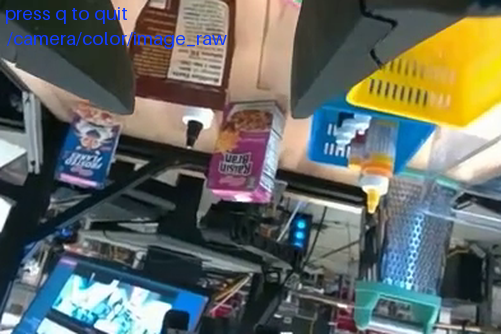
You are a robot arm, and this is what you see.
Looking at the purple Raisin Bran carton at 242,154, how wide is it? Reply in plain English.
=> It's about 8.6 centimetres across.
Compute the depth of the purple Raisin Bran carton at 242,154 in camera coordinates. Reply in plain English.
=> It's 53.1 centimetres away.
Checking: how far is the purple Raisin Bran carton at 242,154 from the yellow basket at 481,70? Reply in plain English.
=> 28.3 centimetres
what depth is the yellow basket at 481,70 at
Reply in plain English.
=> That's 34.4 centimetres.
